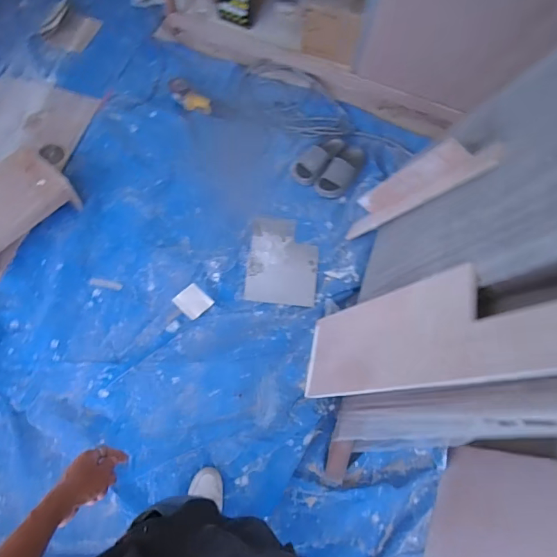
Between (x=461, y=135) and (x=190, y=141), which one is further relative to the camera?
(x=190, y=141)

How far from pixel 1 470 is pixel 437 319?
1.32m

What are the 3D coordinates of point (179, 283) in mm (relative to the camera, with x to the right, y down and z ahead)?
(-353, 19, 1560)

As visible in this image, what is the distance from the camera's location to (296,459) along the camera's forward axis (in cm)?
132.4

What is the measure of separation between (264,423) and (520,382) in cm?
75.6

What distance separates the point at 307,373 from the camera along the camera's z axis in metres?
1.49

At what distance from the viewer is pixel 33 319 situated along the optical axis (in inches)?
58.06

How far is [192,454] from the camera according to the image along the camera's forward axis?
4.403 feet

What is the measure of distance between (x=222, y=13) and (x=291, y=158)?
855 mm

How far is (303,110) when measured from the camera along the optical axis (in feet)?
6.21

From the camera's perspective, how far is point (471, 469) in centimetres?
128.3

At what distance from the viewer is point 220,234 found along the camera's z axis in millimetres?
1651

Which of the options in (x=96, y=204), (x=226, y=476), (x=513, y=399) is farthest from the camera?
(x=96, y=204)

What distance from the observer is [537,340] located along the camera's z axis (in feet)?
2.65

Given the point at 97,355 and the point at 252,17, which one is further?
the point at 252,17

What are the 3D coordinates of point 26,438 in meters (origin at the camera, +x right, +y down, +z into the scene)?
(-0.766, 0.487, 1.331)

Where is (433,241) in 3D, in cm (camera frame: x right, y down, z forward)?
(40.2, -9.6, 113.6)

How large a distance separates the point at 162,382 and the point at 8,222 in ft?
2.54

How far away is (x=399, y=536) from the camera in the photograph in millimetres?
1305

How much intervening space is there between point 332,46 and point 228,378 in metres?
1.58

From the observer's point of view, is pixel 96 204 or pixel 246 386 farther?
pixel 96 204

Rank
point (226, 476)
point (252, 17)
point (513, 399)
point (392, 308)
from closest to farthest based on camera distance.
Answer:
point (513, 399), point (392, 308), point (226, 476), point (252, 17)

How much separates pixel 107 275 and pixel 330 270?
0.81m
